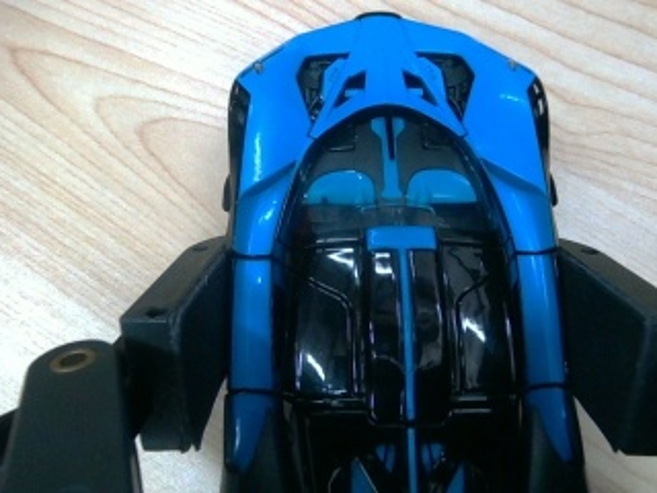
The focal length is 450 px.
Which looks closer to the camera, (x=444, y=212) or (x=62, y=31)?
(x=444, y=212)

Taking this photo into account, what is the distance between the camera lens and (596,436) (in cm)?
9.2

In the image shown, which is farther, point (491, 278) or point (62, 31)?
point (62, 31)

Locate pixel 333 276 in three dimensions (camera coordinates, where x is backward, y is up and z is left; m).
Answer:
(-0.079, -0.005, -0.001)

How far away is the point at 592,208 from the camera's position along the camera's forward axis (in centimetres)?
11.0

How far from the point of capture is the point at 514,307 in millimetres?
77

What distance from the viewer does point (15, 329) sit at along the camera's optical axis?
109 mm

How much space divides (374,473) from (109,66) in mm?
123

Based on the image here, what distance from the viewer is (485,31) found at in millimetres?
124

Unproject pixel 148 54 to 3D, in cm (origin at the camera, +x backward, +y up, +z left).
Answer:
(-12.6, 5.4, 5.0)

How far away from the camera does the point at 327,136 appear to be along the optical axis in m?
0.086

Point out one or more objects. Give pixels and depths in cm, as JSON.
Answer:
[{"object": "blue toy car", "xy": [391, 255], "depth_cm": 7.8}]

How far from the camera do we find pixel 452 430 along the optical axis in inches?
2.82

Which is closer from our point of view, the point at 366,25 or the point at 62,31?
the point at 366,25

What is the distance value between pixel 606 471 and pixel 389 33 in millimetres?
104

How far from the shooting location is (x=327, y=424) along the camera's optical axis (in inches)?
2.88

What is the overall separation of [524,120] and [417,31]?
29 mm

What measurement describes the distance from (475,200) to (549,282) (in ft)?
0.064
